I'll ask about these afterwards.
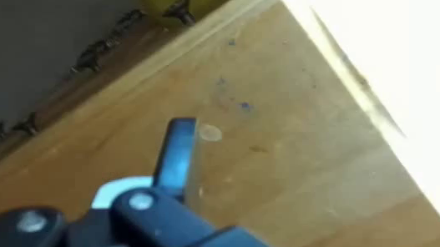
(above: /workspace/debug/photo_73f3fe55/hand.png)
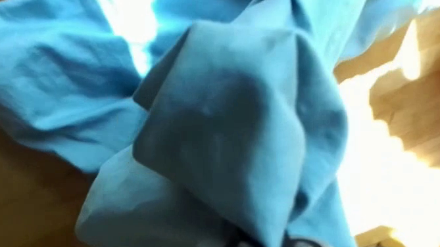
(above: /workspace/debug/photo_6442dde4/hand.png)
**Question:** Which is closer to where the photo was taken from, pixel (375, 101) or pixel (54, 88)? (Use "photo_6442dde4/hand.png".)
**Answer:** pixel (54, 88)

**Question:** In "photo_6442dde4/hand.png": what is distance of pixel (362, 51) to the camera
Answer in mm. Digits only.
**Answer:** 495

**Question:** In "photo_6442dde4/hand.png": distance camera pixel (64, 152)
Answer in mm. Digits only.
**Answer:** 460

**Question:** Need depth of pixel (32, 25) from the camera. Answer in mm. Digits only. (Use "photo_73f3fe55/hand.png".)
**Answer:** 1423

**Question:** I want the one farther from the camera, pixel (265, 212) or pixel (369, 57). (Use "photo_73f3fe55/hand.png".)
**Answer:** pixel (265, 212)

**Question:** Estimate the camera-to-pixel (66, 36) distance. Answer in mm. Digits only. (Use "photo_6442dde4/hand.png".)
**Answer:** 425

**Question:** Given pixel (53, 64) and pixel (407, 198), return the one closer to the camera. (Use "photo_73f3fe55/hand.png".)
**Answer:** pixel (407, 198)

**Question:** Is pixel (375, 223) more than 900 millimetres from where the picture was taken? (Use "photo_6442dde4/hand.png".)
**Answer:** No

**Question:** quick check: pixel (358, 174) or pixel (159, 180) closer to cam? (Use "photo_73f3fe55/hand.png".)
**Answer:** pixel (159, 180)

